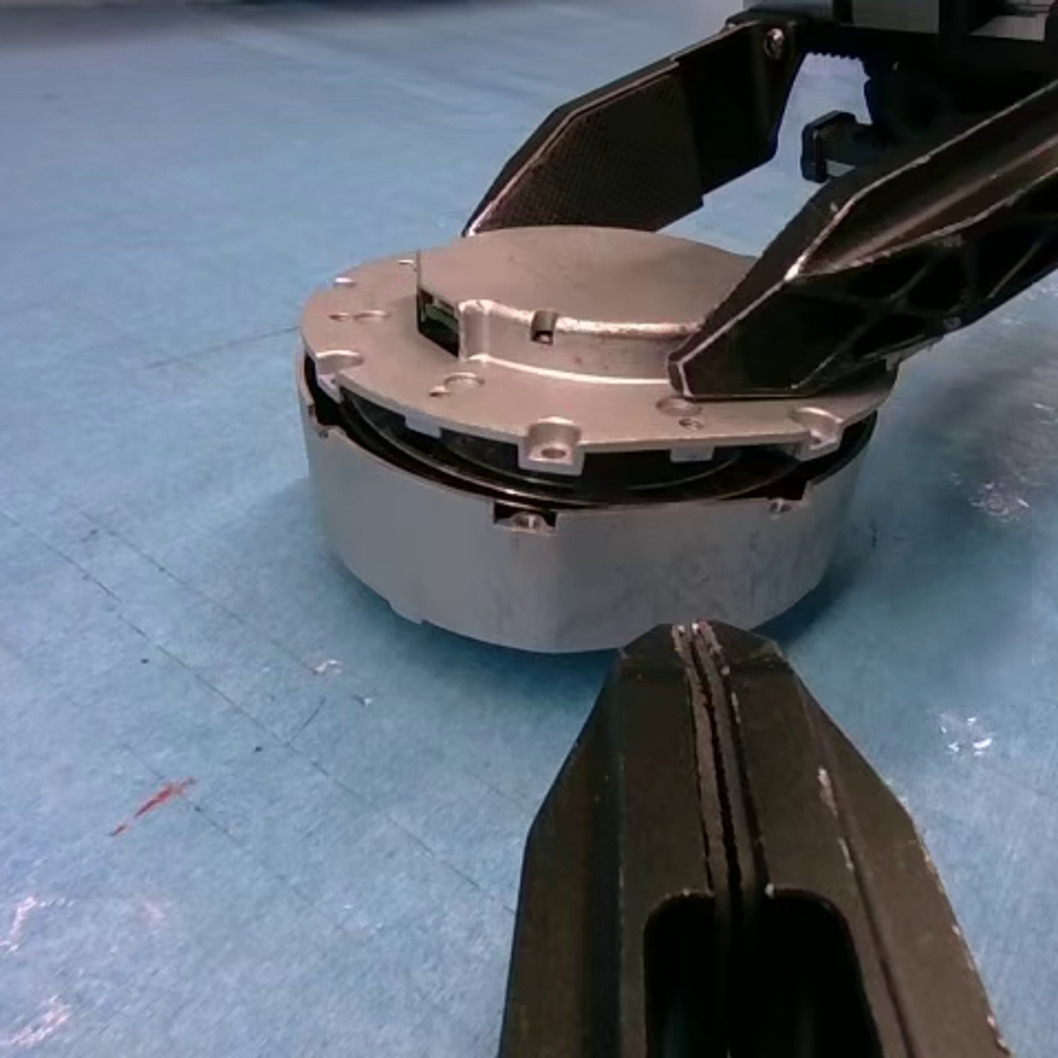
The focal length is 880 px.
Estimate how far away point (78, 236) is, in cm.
25.2
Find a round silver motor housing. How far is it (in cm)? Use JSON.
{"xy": [516, 342], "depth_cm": 11.5}
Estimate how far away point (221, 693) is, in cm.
12.8
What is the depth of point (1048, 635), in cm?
15.5
